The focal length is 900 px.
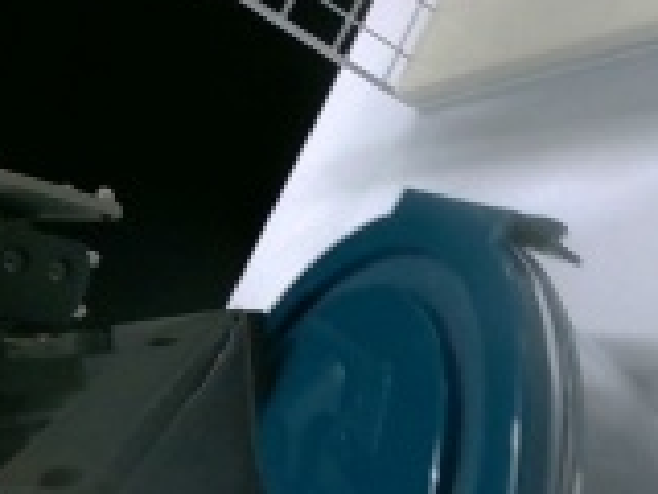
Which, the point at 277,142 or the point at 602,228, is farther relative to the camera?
the point at 277,142

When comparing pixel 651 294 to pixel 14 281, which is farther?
pixel 14 281

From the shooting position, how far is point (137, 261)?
1283mm

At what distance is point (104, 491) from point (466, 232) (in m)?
0.125

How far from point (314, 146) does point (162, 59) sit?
33.04 inches

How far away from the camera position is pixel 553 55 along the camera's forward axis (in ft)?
0.985

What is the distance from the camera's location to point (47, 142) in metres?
1.242

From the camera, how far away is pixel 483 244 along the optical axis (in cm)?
17.6

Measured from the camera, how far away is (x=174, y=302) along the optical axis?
1.303m

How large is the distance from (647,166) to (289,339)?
10.9 cm

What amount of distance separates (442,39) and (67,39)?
0.965 metres

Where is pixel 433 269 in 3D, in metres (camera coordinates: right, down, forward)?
(0.023, 0.005, 0.188)

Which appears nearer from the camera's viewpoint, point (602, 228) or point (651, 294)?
point (651, 294)

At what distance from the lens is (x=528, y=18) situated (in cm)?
32.5

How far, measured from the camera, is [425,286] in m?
0.189

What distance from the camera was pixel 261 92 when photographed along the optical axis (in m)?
1.346

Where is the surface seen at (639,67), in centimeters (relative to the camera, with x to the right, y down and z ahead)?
(9.5, -5.5, 26.5)

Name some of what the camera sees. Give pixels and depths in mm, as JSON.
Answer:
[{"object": "lid", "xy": [405, 434], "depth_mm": 165}]
